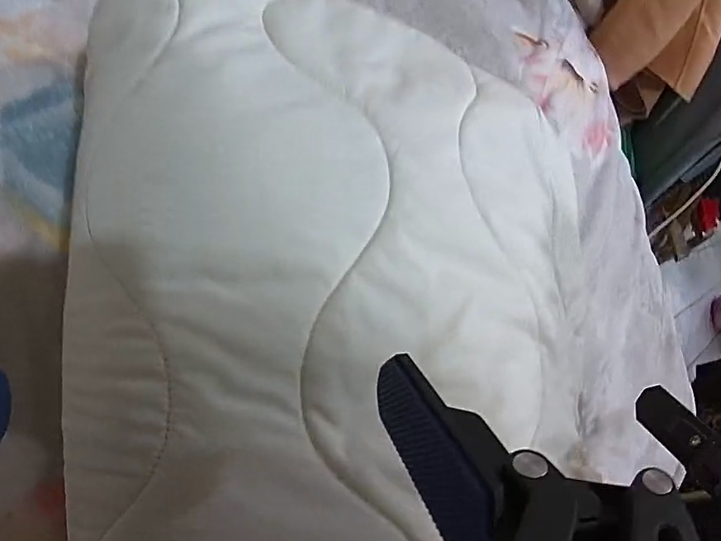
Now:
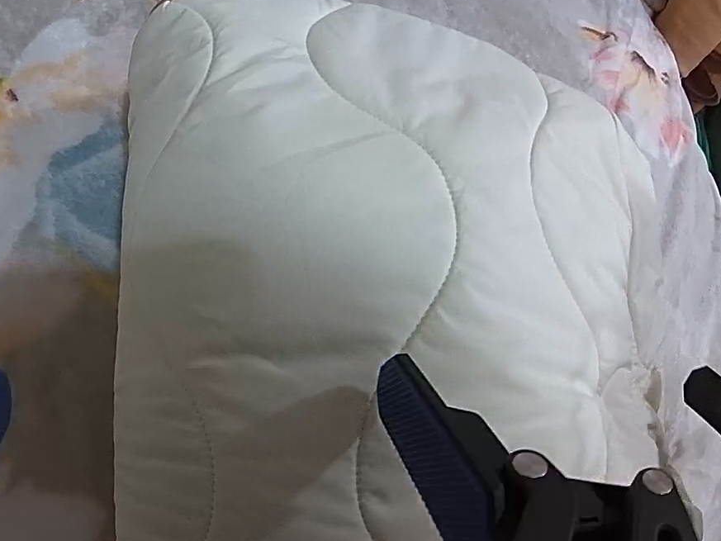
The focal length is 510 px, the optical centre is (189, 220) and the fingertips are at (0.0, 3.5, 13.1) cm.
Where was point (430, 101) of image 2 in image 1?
[369, 74]
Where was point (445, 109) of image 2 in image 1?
[382, 82]
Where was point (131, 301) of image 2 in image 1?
[83, 241]
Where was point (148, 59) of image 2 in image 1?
[112, 18]
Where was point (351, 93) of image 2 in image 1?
[301, 63]
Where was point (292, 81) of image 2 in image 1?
[246, 46]
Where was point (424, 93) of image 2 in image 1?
[366, 69]
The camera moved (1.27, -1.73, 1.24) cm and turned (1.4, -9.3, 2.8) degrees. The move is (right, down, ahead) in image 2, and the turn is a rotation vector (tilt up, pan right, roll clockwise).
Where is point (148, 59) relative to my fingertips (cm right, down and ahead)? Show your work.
In image 1: (112, 18)
Lens distortion: too large to triangulate
Depth ≈ 20.8 cm
Right of the camera ≈ -1.8 cm
Down from the camera ≈ -6.8 cm
Offset = (right, down, depth) − fingertips = (-1.8, -6.8, 20.8) − (0.0, 3.5, 13.1) = (-1.8, -10.3, 7.7) cm
Between the fingers? no
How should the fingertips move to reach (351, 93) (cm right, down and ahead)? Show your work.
In image 1: (301, 63)
Lens distortion: too large to triangulate
Depth ≈ 16.8 cm
Right of the camera ≈ 5.6 cm
Down from the camera ≈ -4.4 cm
Offset = (right, down, depth) − fingertips = (5.6, -4.4, 16.8) − (0.0, 3.5, 13.1) = (5.6, -7.9, 3.7) cm
Between the fingers? no
